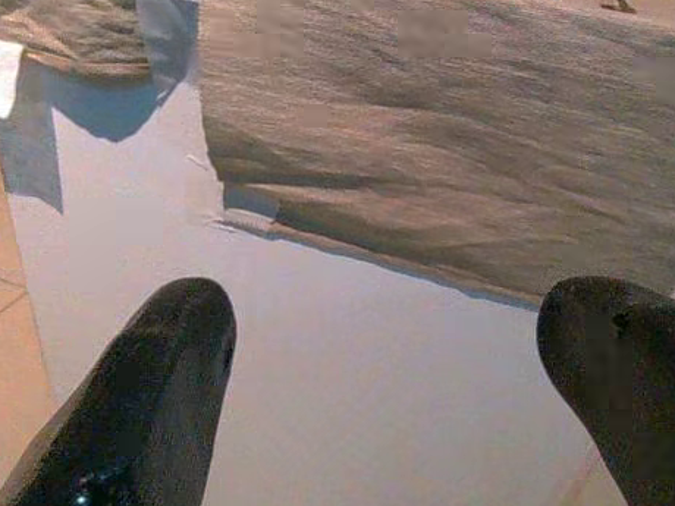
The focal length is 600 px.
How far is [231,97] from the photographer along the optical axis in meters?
0.388

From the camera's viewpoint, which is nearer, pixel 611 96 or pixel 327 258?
pixel 611 96

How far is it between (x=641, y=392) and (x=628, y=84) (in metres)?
0.281

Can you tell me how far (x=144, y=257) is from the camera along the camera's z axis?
524 millimetres

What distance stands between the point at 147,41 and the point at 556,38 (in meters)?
0.256

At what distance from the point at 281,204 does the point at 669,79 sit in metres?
0.255

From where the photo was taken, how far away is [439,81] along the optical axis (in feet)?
1.131

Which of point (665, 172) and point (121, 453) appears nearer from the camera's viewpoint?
point (121, 453)

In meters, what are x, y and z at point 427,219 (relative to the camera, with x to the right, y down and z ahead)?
(0.059, -0.022, 0.394)

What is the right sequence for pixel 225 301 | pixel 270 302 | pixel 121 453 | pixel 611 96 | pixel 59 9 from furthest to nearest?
pixel 270 302, pixel 59 9, pixel 611 96, pixel 225 301, pixel 121 453

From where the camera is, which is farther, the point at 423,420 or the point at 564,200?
the point at 423,420

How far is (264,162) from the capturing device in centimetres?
40.9

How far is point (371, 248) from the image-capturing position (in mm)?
429

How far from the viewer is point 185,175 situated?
1.520 feet

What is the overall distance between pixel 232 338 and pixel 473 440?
435 mm

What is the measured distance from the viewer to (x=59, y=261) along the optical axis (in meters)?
0.567

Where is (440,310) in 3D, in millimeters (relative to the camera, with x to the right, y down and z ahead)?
(76, 42, 439)

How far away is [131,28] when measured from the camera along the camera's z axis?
394 millimetres

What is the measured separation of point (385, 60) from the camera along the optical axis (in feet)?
1.146

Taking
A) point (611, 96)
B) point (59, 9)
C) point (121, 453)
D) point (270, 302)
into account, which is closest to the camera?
point (121, 453)

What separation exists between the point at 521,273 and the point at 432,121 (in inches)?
4.64

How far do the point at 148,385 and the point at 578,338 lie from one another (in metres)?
0.065

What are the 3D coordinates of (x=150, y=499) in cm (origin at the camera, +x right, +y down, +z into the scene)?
(-2.0, 2.7, 6.5)
